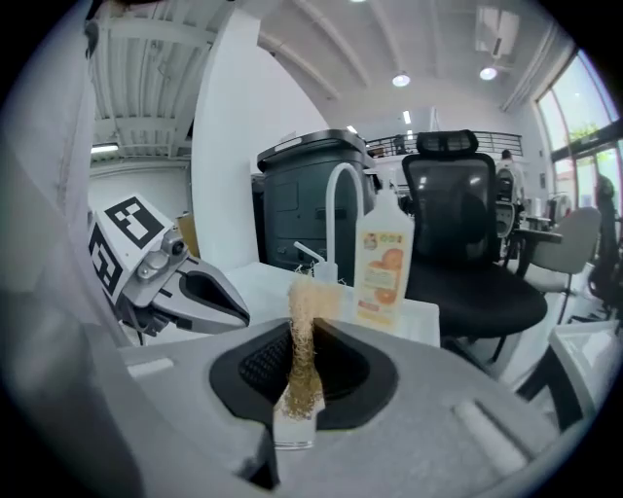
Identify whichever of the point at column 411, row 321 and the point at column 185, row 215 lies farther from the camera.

The point at column 185, row 215.

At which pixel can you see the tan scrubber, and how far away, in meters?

column 310, row 302, 0.109m

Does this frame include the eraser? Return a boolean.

False

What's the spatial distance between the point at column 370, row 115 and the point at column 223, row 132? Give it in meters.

About 6.174m.

